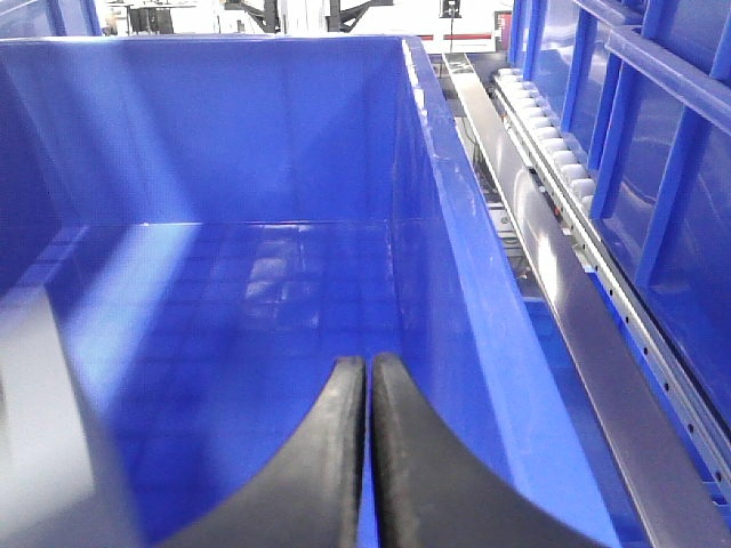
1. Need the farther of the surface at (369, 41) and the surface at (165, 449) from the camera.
surface at (369, 41)
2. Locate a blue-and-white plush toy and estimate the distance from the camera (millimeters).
not visible
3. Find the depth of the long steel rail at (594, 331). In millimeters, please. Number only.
371
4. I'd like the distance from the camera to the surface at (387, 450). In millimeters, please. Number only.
86
